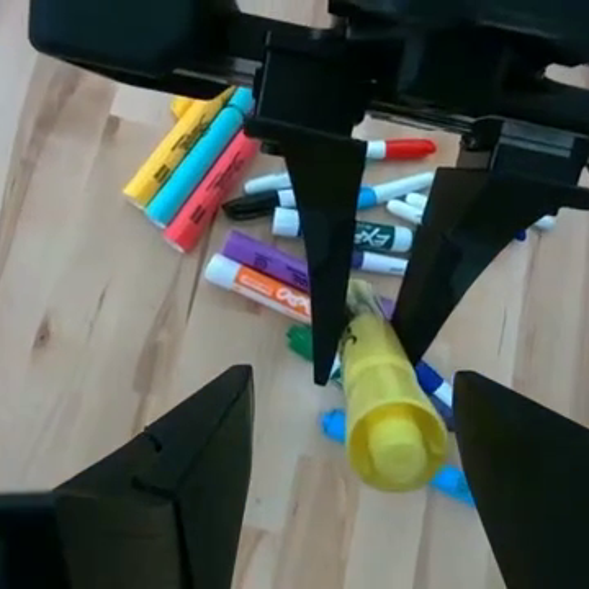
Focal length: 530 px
Someone faces the lens and wants the yellow marker at (x=396, y=427). Starting from the purple marker at (x=251, y=252), which way should they reach, their right or left?

Left.

To back away from the yellow marker at (x=396, y=427), should the gripper move toward the left or right side of the image?

Left.

Under the rule 'ignore the purple marker at (x=251, y=252) unless it is the farther of it and the yellow marker at (x=396, y=427) from the lens', is the purple marker at (x=251, y=252) ignored?

No.

Would the purple marker at (x=251, y=252) survive a crop that discards everything to the left of the gripper?

No.

Trimming the image from the top edge downward, which of the yellow marker at (x=396, y=427) or the purple marker at (x=251, y=252) stays visible longer?

The yellow marker.

If the photo is trimmed a little at a time from the bottom, which of the yellow marker at (x=396, y=427) or the purple marker at (x=251, y=252) gets cut off first?

The yellow marker.

